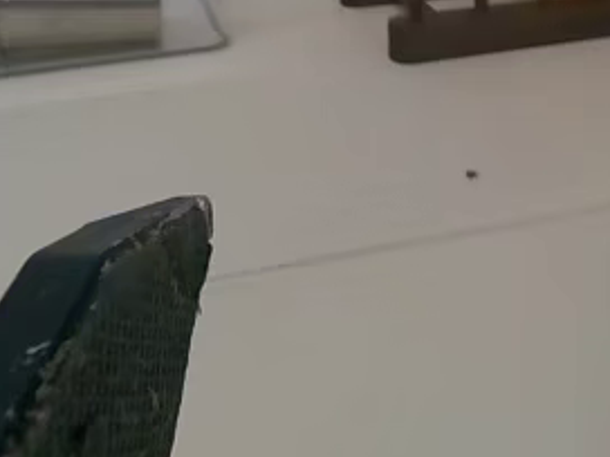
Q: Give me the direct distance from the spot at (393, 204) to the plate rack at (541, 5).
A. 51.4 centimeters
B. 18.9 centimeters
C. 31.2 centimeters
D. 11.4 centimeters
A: B.
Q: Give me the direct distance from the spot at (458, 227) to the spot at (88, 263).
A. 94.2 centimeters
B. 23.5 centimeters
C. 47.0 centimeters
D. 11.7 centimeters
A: B.
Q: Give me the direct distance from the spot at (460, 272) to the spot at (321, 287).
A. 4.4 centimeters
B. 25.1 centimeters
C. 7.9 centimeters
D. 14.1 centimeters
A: A.
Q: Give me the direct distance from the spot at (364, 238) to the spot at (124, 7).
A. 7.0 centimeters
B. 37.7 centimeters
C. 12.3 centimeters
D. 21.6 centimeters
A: D.
